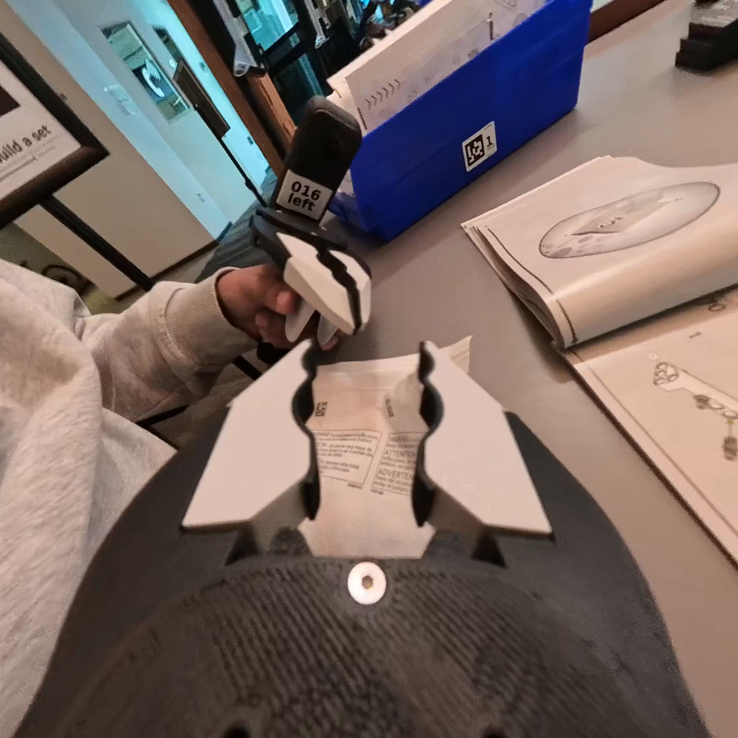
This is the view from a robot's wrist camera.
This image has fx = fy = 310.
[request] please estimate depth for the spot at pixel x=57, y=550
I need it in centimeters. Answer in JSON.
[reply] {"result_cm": 14.7}
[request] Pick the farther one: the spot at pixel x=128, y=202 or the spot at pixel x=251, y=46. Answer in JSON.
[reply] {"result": "spot at pixel x=128, y=202"}
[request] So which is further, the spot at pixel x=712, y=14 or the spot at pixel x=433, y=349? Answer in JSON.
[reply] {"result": "spot at pixel x=712, y=14"}
